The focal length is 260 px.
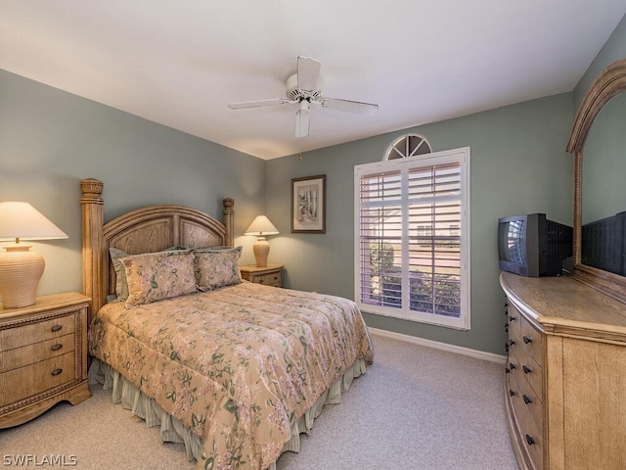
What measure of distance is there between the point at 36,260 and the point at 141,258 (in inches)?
26.7

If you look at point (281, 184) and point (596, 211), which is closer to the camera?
point (596, 211)

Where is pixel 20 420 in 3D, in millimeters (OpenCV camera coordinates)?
(-2020, 1278, 1803)

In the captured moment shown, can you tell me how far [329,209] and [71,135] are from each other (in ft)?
9.72

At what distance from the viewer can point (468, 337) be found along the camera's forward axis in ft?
9.56

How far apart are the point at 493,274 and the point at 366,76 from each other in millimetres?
2352

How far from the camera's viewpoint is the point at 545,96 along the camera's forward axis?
251 centimetres

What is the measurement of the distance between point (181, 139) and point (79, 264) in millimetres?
1816

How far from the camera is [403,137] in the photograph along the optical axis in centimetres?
333

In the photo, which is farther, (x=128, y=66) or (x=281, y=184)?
(x=281, y=184)

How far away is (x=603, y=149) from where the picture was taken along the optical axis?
1.74 m

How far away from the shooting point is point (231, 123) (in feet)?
10.2

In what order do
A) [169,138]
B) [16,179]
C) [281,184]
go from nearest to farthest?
[16,179]
[169,138]
[281,184]

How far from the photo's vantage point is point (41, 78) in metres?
2.23

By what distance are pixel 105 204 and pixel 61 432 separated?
1918mm

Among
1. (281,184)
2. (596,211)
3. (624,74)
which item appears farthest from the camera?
(281,184)

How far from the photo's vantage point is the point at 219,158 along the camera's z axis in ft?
12.6

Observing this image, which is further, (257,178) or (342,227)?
(257,178)

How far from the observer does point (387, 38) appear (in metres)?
1.75

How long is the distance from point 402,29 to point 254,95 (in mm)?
1364

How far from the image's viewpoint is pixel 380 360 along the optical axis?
2.82 metres

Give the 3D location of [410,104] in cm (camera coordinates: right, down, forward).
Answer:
(99, -132, 265)

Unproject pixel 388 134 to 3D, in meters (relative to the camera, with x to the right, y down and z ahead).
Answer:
(0.99, -1.30, 3.40)
